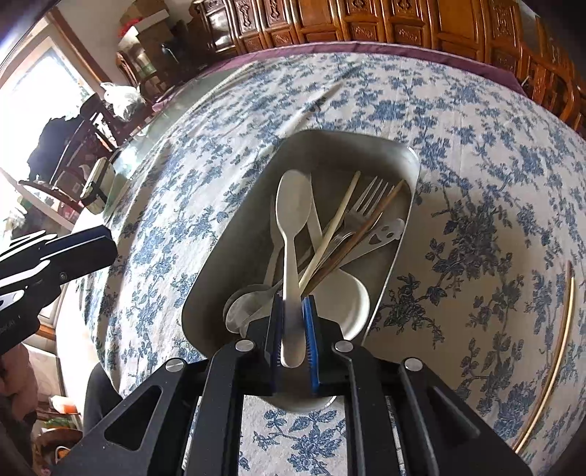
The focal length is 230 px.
Query: What's the distance from my viewpoint to the spot at pixel (408, 199) (millimetres)? A rough figure will do. Number only.
Result: 183
Query: Tell me the distance between the spot at pixel (214, 140) and the spot at pixel (321, 66). [millimetres] A rough figure will do. Number only.
Result: 297
Query: Please identify which of the spot at pixel (453, 352) and the spot at pixel (321, 66) is nearest the camera.
Result: spot at pixel (453, 352)
Query: Which is farther away in this picture, the spot at pixel (214, 140) or the spot at pixel (358, 142)?
Result: spot at pixel (214, 140)
Query: What is the distance between the spot at pixel (221, 120) and the spot at pixel (126, 103), measured point to point (millimetres)? A rough figure will do. Number only.
Result: 1591
Query: I'm trying to figure out how much farther back the spot at pixel (126, 103) is than the spot at pixel (221, 120). Any idea (millimetres)? A rough figure will do. Number only.
Result: 732
